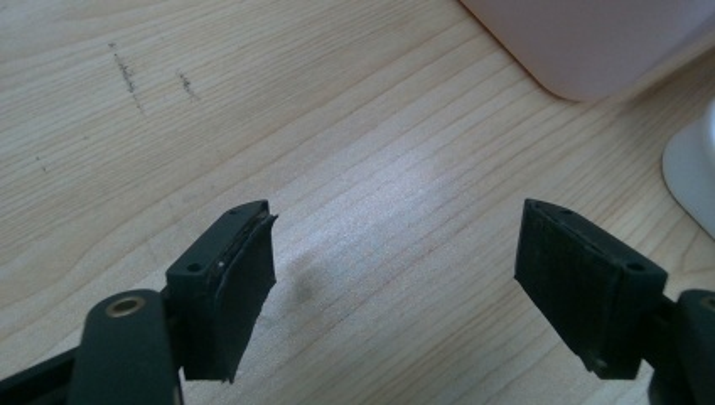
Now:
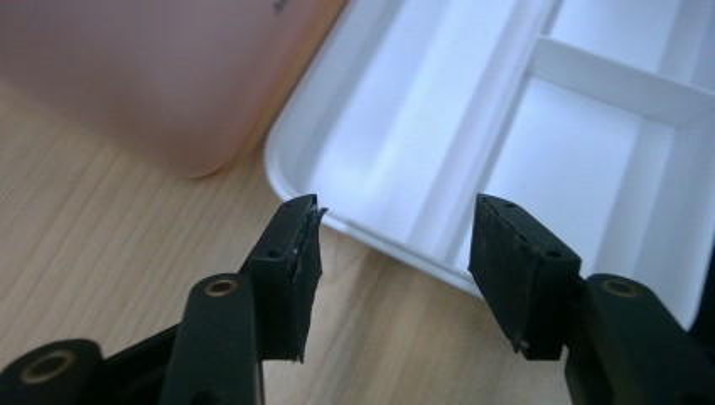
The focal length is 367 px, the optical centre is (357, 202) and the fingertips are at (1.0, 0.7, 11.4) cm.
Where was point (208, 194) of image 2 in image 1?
[561, 118]
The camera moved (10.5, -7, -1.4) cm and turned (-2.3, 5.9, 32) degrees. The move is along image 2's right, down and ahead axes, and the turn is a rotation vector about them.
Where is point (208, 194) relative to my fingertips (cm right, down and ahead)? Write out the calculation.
In image 1: (561, 118)
Lens distortion: small
Corrected for the turn = (561, 118) rotated by (2.3, -5.9, -32) degrees = (443, 24)
Parallax in x = 443 - 208 = 235 px
Pixels from centre = 443 - 357 = 86 px
Depth = (focal length × move right - pixels from centre × move ahead) / parallax = (367 × 10.5 - 86 × (-1.4)) / 235 = (3853.5 - (-120.4)) / 235 = 3973.9 / 235 = 16.9 cm
Right of the camera = (x - centre x) × depth / focal length = (208 - 357) × 16.9 / 367 = -6.9 cm
Down from the camera = (y - centre y) × depth / focal length = (194 - 202) × 16.9 / 367 = -0.4 cm
From the fingertips = (right, down, depth) - fingertips = (-6.9, -0.4, 16.9) - (1.0, 0.7, 11.4) = (-7.9, -1.1, 5.5) cm
Would closing now pinch that exact spot? no
